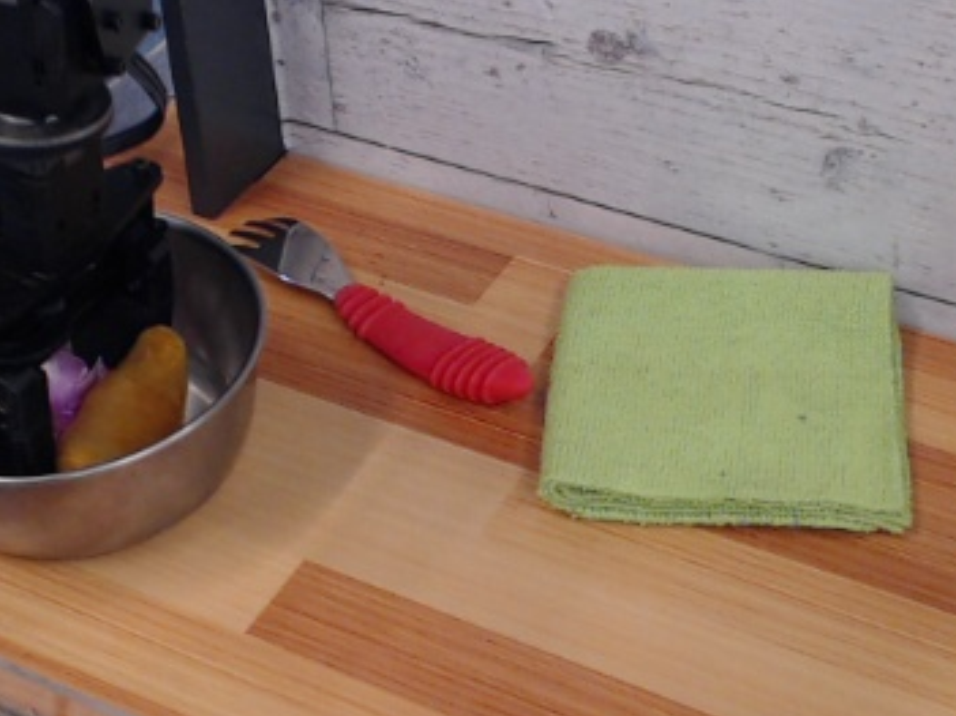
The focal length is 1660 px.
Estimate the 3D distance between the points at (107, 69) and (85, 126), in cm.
1.5
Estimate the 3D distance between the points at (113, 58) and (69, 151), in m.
0.028
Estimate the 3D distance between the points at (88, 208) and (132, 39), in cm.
4.7
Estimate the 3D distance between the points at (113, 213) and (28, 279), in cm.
3.7
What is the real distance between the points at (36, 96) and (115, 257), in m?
0.078
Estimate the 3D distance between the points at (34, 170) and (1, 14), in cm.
3.9
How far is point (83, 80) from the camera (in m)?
0.409
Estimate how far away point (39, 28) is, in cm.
38.9
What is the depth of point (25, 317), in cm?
45.0
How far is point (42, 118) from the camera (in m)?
0.406
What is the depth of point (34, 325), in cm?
44.8
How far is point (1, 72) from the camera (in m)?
0.399
